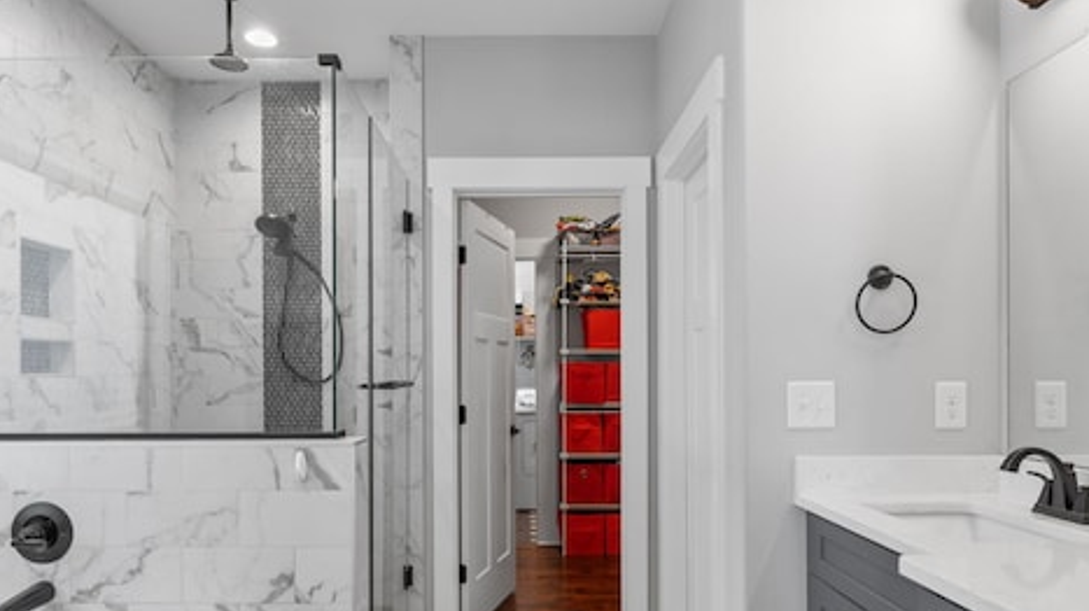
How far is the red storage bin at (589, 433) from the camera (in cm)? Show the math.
Endpoints: (560, 433), (618, 433)
Actual span ≈ 39.9 cm
Apparent span = 618 - 560 = 58 px
Focal length ≈ 750 px
Depth = focal length * actual span / apparent span = 750 * 39.9 / 58 = 515.9 cm
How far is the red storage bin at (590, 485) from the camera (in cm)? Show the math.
Endpoints: (561, 483), (619, 483)
Actual span ≈ 39.9 cm
Apparent span = 619 - 561 = 58 px
Depth = focal length * actual span / apparent span = 750 * 39.9 / 58 = 515.9 cm
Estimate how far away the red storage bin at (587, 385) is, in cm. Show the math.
Endpoints: (560, 383), (614, 383)
Actual span ≈ 36.9 cm
Apparent span = 614 - 560 = 54 px
Depth = focal length * actual span / apparent span = 750 * 36.9 / 54 = 512.5 cm
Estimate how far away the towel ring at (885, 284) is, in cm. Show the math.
Endpoints: (886, 264), (886, 335)
Actual span ≈ 19.4 cm
Apparent span = 335 - 264 = 71 px
Depth = focal length * actual span / apparent span = 750 * 19.4 / 71 = 204.9 cm
